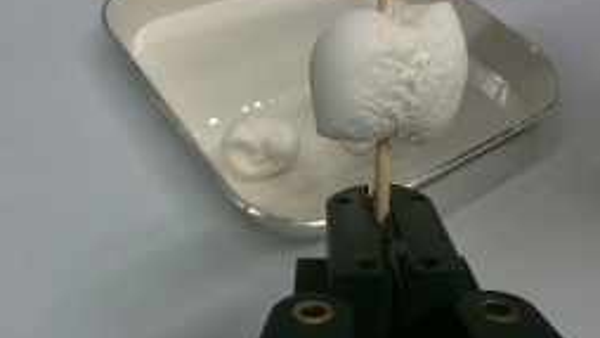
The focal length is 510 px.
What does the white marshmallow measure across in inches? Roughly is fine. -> 1 inch
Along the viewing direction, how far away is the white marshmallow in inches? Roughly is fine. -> 4 inches
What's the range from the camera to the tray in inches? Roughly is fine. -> 9 inches
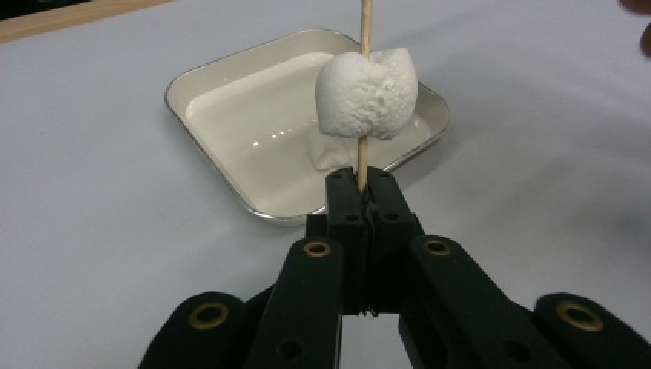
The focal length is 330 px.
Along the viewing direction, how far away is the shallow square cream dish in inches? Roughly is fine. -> 10 inches
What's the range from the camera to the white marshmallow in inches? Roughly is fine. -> 4 inches
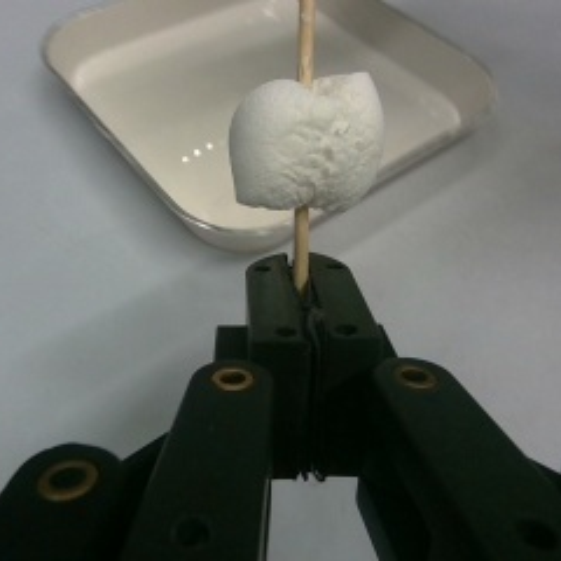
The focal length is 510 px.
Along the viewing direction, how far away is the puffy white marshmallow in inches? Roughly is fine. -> 4 inches
